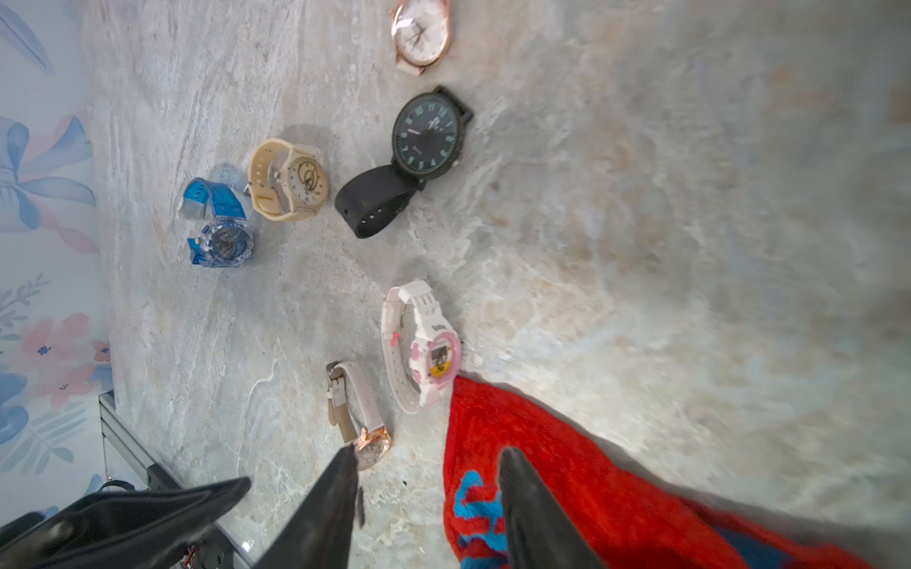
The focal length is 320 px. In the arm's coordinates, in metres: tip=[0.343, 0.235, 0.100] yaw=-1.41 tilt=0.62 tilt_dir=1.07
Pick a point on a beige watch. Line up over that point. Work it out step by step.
Beige watch: at (302, 176)
Going straight down, the gripper lands at: (517, 372)
Gap right in the picture ≈ -0.133 m
Gap up in the picture ≈ 0.103 m
Picture right, in the arm's axes = (cos(yaw), sin(yaw)) = (cos(-1.41), sin(-1.41)) = (0.160, -0.987)
Picture up, in the arm's axes = (-sin(yaw), cos(yaw)) = (0.987, 0.160)
Move = gap right * picture right + gap up * picture up = -0.133 * (0.160, -0.987) + 0.103 * (0.987, 0.160) = (0.080, 0.148) m
New position = tip + move = (0.343, 0.235) + (0.080, 0.148) = (0.423, 0.383) m
Length of the move = sqrt(0.080^2 + 0.148^2) = 0.168 m
Lined up before the move (within 0.02 m)? 0.168 >= 0.02, so no
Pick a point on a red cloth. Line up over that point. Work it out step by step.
Red cloth: at (643, 528)
Going straight down, the gripper lands at: (517, 372)
Gap right in the picture ≈ 0.059 m
Gap up in the picture ≈ -0.054 m
Picture right, in the arm's axes = (cos(yaw), sin(yaw)) = (cos(-1.41), sin(-1.41)) = (0.160, -0.987)
Picture up, in the arm's axes = (-sin(yaw), cos(yaw)) = (0.987, 0.160)
Move = gap right * picture right + gap up * picture up = 0.059 * (0.160, -0.987) + (-0.054) * (0.987, 0.160) = (-0.044, -0.067) m
New position = tip + move = (0.343, 0.235) + (-0.044, -0.067) = (0.299, 0.168) m
Length of the move = sqrt((-0.044)^2 + (-0.067)^2) = 0.080 m
Lined up before the move (within 0.02 m)? 0.080 >= 0.02, so no
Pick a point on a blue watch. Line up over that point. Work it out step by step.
Blue watch: at (223, 247)
Going straight down, the gripper lands at: (517, 372)
Gap right in the picture ≈ -0.230 m
Gap up in the picture ≈ 0.062 m
Picture right, in the arm's axes = (cos(yaw), sin(yaw)) = (cos(-1.41), sin(-1.41)) = (0.160, -0.987)
Picture up, in the arm's axes = (-sin(yaw), cos(yaw)) = (0.987, 0.160)
Move = gap right * picture right + gap up * picture up = -0.230 * (0.160, -0.987) + 0.062 * (0.987, 0.160) = (0.024, 0.237) m
New position = tip + move = (0.343, 0.235) + (0.024, 0.237) = (0.367, 0.472) m
Length of the move = sqrt(0.024^2 + 0.237^2) = 0.238 m
Lined up before the move (within 0.02 m)? 0.238 >= 0.02, so no
